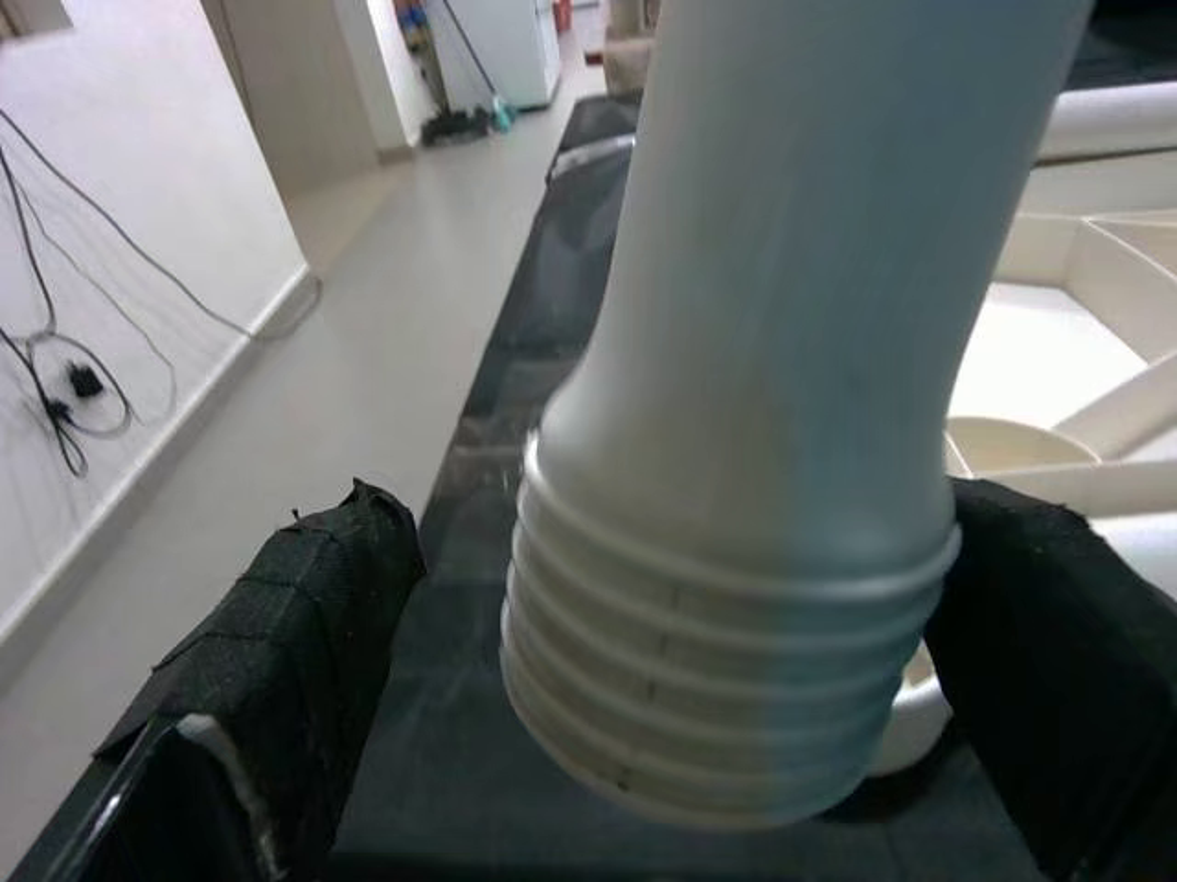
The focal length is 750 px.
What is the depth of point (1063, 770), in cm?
6.7
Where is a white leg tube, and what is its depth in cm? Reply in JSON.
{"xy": [738, 531], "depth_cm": 7.1}
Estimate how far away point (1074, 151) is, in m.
0.367
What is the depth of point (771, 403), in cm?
6.9
